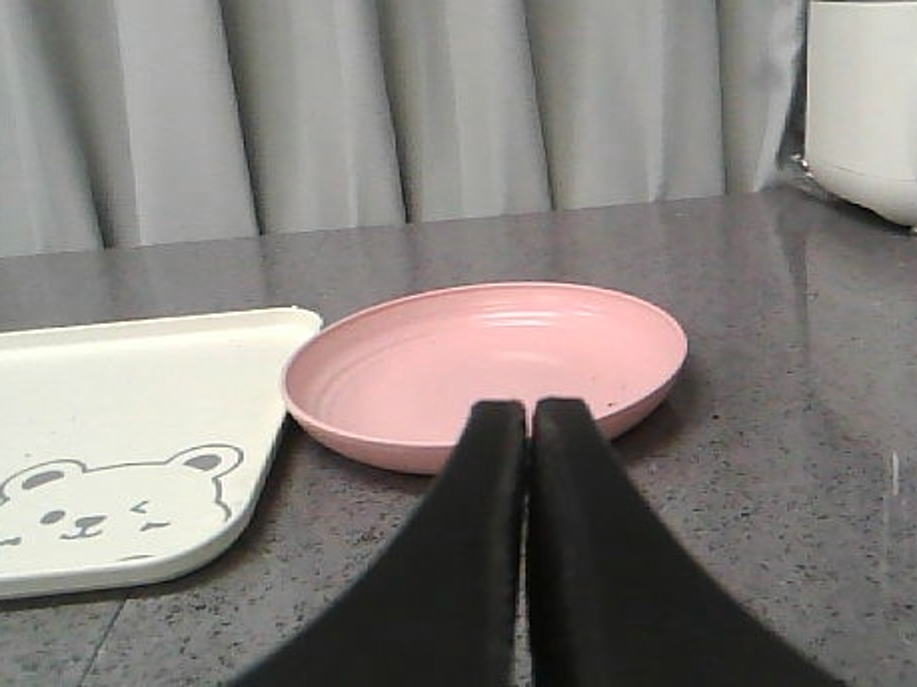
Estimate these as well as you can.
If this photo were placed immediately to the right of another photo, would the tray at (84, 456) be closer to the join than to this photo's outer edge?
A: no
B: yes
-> B
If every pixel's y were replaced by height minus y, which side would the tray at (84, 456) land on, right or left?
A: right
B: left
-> B
